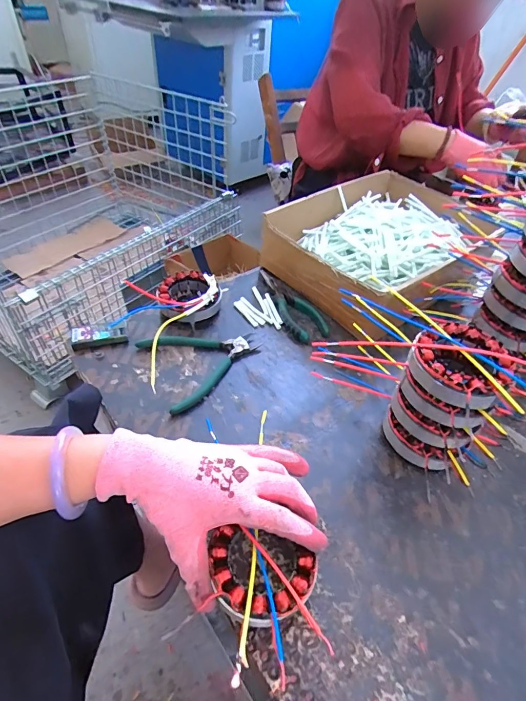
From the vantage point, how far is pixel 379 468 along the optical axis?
0.41 m

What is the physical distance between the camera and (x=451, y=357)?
1.298 feet

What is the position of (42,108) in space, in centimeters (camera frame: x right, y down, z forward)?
(-97.1, -106.4, 172.4)

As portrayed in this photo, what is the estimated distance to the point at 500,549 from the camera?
35.7 cm

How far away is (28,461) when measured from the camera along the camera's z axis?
0.29 meters

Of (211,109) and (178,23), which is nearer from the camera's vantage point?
(211,109)

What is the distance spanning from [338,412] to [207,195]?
1.28 meters

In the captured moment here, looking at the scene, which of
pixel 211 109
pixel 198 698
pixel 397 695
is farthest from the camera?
pixel 211 109

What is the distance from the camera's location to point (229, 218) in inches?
52.11

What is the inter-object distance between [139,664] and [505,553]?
69.9 centimetres

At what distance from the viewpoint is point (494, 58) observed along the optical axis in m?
1.57

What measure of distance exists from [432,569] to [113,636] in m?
0.69

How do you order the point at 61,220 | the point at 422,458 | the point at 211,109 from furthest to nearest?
the point at 61,220 > the point at 211,109 > the point at 422,458

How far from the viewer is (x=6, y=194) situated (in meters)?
1.41

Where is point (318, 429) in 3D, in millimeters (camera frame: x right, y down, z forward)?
(61, 87, 436)

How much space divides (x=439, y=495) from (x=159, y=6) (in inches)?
72.17

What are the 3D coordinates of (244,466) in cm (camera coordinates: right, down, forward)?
(-1.5, 9.4, 31.6)

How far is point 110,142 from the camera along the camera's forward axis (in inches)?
59.05

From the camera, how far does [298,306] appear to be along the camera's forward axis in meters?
0.57

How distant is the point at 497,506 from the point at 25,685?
0.44m

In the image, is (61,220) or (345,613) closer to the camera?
(345,613)

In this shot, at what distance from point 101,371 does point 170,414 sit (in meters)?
0.11
